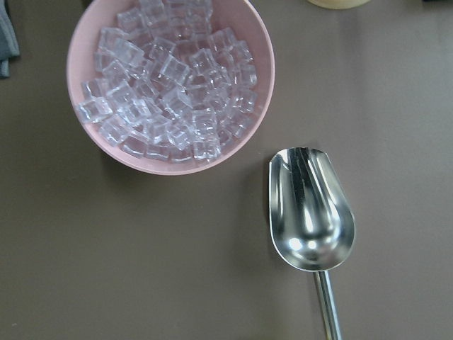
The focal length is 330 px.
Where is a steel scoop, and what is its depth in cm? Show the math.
Position in the image: (312, 217)
Opposite edges: (274, 245), (353, 242)
Span in the image = √((353 − 274)² + (245 − 242)²) = 79 px
Real span ≈ 9.6 cm
Distance from the camera = focal length × real span / span in the image = 330 × 9.6 / 79 = 40.1 cm
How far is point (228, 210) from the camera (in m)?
0.427
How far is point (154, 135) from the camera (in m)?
0.367
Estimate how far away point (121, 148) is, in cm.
35.1
